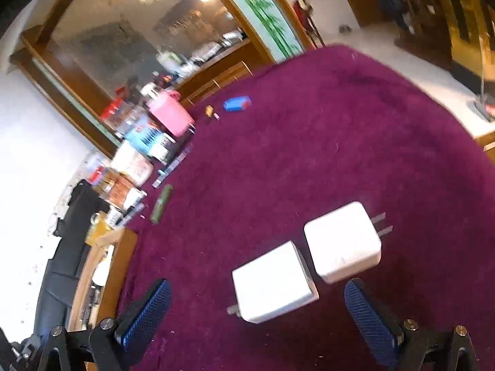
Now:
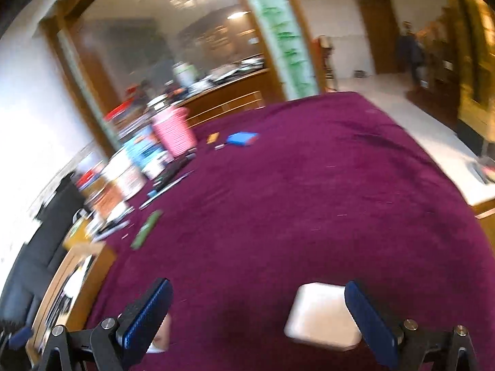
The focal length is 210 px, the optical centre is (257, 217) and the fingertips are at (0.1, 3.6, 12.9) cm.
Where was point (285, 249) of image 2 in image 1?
[288, 188]
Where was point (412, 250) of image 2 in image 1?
[411, 170]
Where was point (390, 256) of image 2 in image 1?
[392, 179]
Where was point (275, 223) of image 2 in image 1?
[276, 168]
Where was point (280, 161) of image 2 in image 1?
[275, 115]
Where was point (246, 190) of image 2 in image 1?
[246, 146]
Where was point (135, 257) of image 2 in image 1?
[155, 231]
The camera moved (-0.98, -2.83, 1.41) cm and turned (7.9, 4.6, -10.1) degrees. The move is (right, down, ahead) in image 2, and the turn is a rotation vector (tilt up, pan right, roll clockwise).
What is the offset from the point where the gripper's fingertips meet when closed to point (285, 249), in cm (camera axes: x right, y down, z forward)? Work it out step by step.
Match in image 1: (288, 188)
Lens distortion: small
Without the rotation = (288, 188) rotated by (-7.9, -4.6, 10.1) degrees = (273, 221)
Disparity in y = 221 - 249 = -28 px
Pixels from centre = 221 - 217 = 4 px
Depth = (focal length * move down - pixels from centre * move ahead) / disparity = (210 * (-2.83) - 4 * 1.41) / (-28) = (-594.3 - 5.64) / (-28) = -599.94 / (-28) = 21.4 cm
Right of the camera = (x - centre x) * depth / focal length = (285 - 257) * 21.4 / 210 = 2.9 cm
Down from the camera = (y - centre y) * depth / focal length = (249 - 217) * 21.4 / 210 = 3.3 cm
Offset = (right, down, depth) - fingertips = (2.9, 3.3, 21.4) - (0.1, 3.6, 12.9) = (2.8, -0.3, 8.5) cm
If I closed now, would that point be between the fingertips? no
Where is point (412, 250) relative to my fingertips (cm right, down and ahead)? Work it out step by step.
Match in image 1: (411, 170)
Lens distortion: noticeable, but triangulation still works here
Without the rotation = (411, 170) rotated by (-7.9, -4.6, 10.1) degrees = (388, 226)
Disparity in x = 388 - 412 = -24 px
Pixels from centre = 388 - 257 = 131 px
Depth = (focal length * move right - pixels from centre * move ahead) / disparity = (210 * (-0.98) - 131 * 1.41) / (-24) = (-205.8 - 184.71) / (-24) = -390.51 / (-24) = 16.3 cm
Right of the camera ~ 15.2 cm
Down from the camera ~ 3.2 cm
Offset = (right, down, depth) - fingertips = (15.2, 3.2, 16.3) - (0.1, 3.6, 12.9) = (15.1, -0.4, 3.4) cm
If I closed now, would that point be between the fingertips? no
